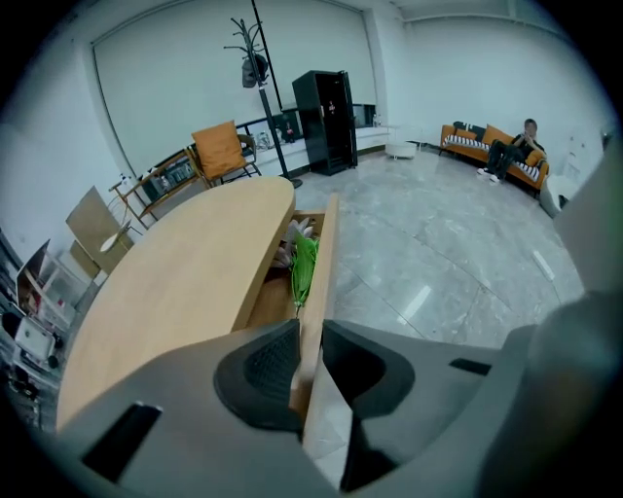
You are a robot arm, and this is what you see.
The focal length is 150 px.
<question>How far back from the lens is the point at x=325, y=276?
A) 12mm B) 129mm C) 59mm D) 27mm</question>
<answer>B</answer>
<question>In terms of distance to the camera, which is greater: the point at x=443, y=221 or the point at x=430, y=292?
A) the point at x=443, y=221 B) the point at x=430, y=292</question>
<answer>A</answer>
<question>distance from camera to the point at x=356, y=282?
A) 584mm B) 231mm C) 929mm D) 367mm</question>
<answer>A</answer>
<question>Checking: how far is the point at x=443, y=221 from the point at x=280, y=114?
A) 952mm B) 1872mm</question>
<answer>B</answer>
<question>Looking at this photo, what's the depth of the point at x=270, y=165?
A) 1448mm B) 775mm</question>
<answer>A</answer>
<question>Seen from the camera, which is farther off, the point at x=280, y=114 or the point at x=272, y=251?
A) the point at x=272, y=251 B) the point at x=280, y=114</question>
<answer>B</answer>
